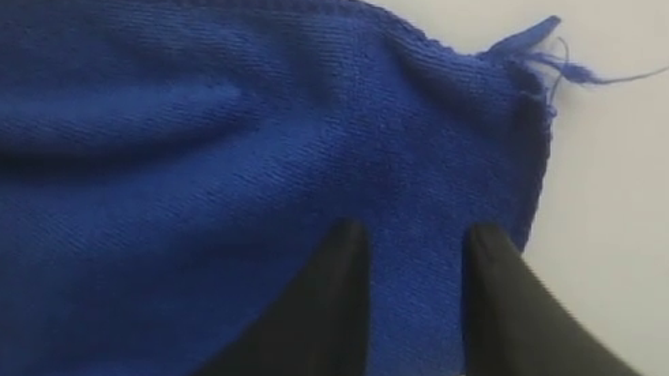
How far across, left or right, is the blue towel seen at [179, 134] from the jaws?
Left by 6.3 cm
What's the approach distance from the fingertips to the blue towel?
7.0 cm
